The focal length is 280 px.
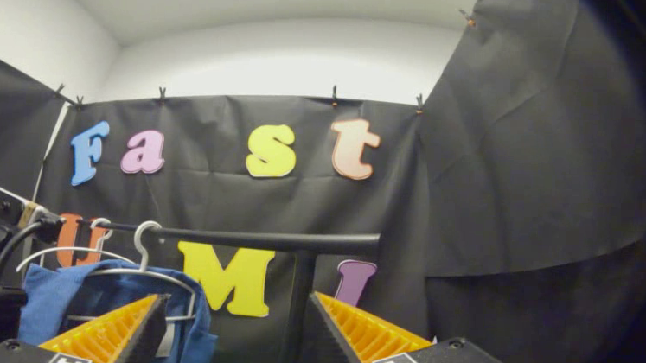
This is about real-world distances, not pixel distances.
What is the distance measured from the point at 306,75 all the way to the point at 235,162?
138.5 centimetres

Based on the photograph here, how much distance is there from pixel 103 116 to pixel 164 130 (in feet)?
1.449

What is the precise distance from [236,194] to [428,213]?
75.2cm

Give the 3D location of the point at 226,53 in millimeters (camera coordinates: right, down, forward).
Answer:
(-815, -1392, 2225)

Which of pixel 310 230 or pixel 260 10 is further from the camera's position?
pixel 260 10

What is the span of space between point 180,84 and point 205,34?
890 mm

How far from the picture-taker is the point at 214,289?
0.828 m

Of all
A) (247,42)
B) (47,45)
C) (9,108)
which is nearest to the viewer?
(9,108)

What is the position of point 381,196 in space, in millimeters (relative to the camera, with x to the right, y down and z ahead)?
(231, 63, 1053)

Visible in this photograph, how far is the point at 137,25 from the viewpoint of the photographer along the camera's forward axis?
2.170 m

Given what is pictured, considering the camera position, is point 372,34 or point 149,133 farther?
point 372,34

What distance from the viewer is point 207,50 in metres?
2.252

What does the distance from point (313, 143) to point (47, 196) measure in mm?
1298

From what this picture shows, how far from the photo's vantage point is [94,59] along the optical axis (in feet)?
6.001

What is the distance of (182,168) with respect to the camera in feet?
3.266

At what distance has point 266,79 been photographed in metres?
2.062

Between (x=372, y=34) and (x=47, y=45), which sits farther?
(x=372, y=34)

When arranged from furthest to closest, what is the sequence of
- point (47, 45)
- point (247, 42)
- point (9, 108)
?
point (247, 42) → point (47, 45) → point (9, 108)

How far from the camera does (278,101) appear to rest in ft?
3.903

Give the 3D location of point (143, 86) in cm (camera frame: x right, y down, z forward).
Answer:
(-161.0, -106.0, 204.4)

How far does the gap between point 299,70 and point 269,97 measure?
1.084m

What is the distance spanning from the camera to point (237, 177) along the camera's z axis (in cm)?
100.9

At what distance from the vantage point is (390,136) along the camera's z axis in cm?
117.8
